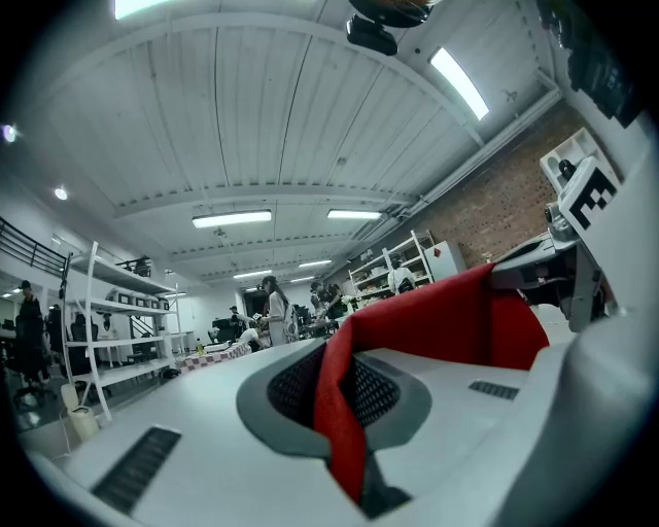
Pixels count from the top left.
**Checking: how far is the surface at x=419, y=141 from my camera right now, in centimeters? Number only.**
194.5

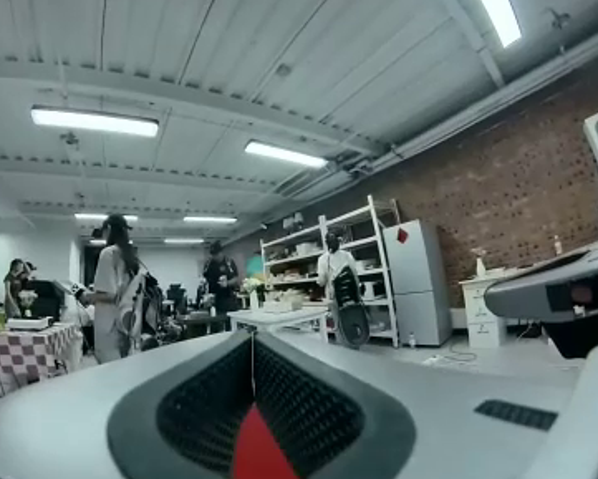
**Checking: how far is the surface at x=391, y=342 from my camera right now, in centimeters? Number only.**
352.9

